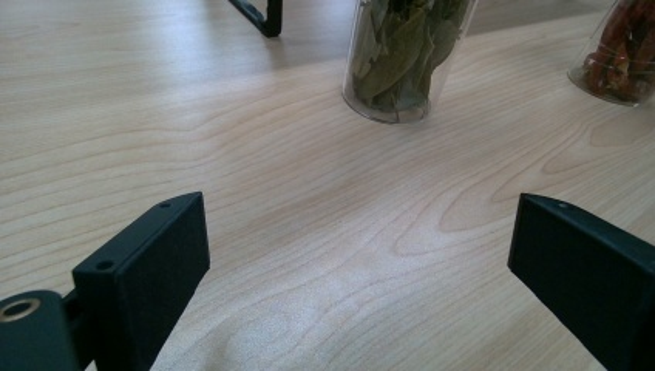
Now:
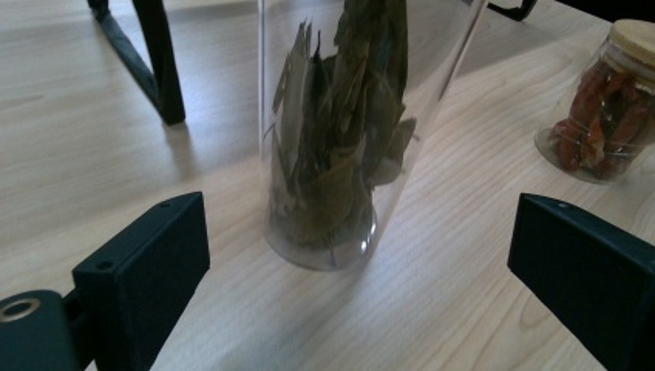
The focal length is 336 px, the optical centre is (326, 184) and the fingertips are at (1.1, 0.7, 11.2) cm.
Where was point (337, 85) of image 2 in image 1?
out of view
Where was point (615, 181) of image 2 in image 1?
[639, 104]
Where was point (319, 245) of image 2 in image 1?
[387, 104]
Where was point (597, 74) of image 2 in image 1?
[624, 4]
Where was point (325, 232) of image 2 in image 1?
[395, 80]
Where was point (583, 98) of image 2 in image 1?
[611, 27]
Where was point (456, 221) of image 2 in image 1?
[494, 112]
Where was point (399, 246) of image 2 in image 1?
[448, 119]
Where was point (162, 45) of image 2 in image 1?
out of view
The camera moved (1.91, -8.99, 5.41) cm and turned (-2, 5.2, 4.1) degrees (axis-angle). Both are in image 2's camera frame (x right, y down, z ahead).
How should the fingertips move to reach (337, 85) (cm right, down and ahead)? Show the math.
In image 1: out of view, so can't triangulate
Estimated depth ≈ 10.3 cm
Right of the camera = (x − centre x) × depth ÷ focal length = (337 − 326) × 10.3 ÷ 336 = 0.3 cm
Down from the camera = (y − centre y) × depth ÷ focal length = (85 − 184) × 10.3 ÷ 336 = -3.0 cm
Offset = (right, down, depth) − fingertips = (0.3, -3.0, 10.3) − (1.1, 0.7, 11.2) = (-0.8, -3.7, -0.9) cm
Between the fingers? no
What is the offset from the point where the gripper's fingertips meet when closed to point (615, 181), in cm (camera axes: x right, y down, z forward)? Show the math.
In image 1: (639, 104)
Lens distortion: small
With the camera's turn undone = (639, 104) rotated by (2, -5.2, -4.1) degrees = (583, 78)
Shift in y = 78 − 181 = -103 px
Pixels from centre = 78 − 184 = -106 px
Depth = (focal length × move down − pixels from centre × move ahead) ÷ shift = (336 × (-8.99) − (-106) × 5.41) ÷ (-103) = (-3020.64 − (-573.46)) ÷ (-103) = -2447.18 ÷ (-103) = 23.8 cm
Right of the camera ≈ 20.8 cm
Down from the camera ≈ -0.2 cm
Offset = (right, down, depth) − fingertips = (20.8, -0.2, 23.8) − (1.1, 0.7, 11.2) = (19.7, -0.9, 12.6) cm
Between the fingers? no
